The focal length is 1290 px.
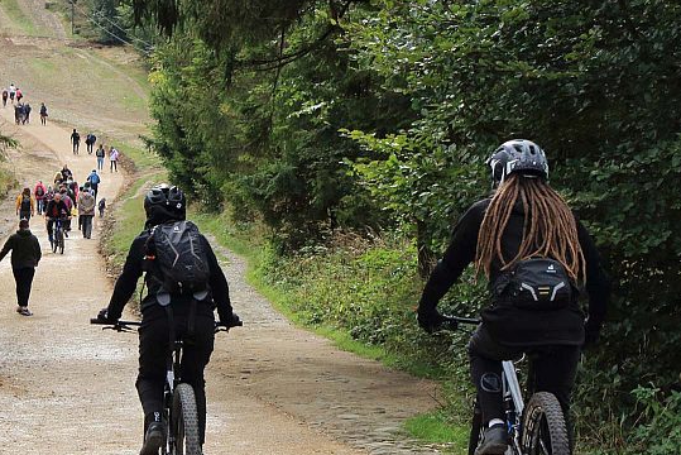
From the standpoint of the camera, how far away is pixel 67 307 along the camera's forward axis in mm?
24927

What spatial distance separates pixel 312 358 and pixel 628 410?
8.51 metres

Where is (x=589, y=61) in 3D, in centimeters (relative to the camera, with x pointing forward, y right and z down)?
(922, 173, -116)

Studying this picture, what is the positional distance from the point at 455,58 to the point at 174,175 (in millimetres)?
37847

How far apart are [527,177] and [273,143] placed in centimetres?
1422

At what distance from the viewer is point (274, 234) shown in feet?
100.0

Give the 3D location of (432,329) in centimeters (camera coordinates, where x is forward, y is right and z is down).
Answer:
(657, 47, 52)

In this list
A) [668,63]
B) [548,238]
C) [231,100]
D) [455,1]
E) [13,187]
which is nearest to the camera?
[548,238]

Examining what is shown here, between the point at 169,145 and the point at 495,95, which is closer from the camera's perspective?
the point at 495,95

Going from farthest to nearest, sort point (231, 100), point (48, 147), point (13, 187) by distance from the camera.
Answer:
point (48, 147), point (13, 187), point (231, 100)

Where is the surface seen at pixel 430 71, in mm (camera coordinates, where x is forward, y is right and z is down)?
(9847, 671, -1172)

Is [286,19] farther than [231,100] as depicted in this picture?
No

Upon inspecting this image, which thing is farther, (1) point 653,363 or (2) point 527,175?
(1) point 653,363

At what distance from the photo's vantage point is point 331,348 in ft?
62.3

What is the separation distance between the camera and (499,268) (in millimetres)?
6303

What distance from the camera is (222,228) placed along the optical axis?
41906 mm

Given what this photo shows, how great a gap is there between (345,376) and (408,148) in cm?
569

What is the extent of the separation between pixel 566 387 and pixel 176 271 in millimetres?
2290

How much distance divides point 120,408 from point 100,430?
1.35 metres

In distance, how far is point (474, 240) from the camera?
6.43 metres

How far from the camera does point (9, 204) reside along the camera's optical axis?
56.0 metres

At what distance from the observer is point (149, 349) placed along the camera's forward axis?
7.53 m

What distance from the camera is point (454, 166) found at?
32.4 ft
